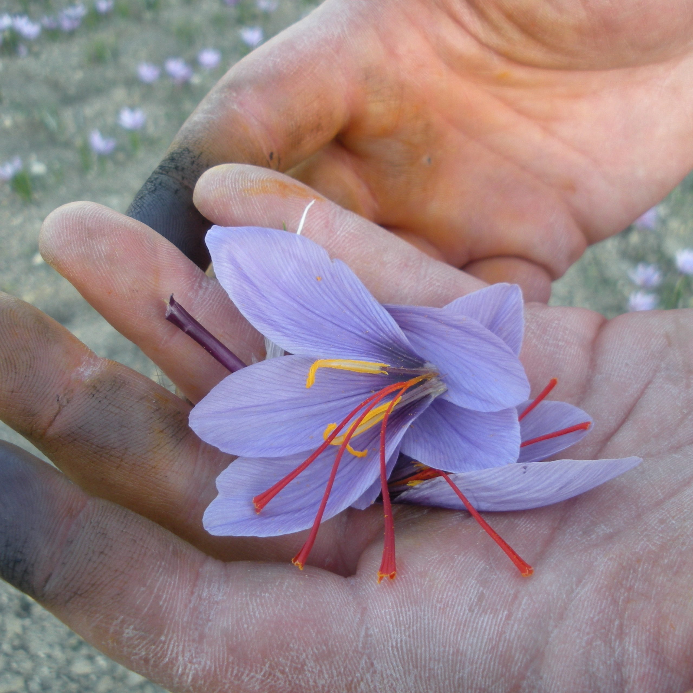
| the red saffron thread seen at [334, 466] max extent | 0.039 m |
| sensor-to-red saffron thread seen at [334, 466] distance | 0.176 m |
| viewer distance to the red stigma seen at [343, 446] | 0.178 m |
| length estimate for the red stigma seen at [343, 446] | 0.035 m |
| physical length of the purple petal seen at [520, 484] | 0.043 m |
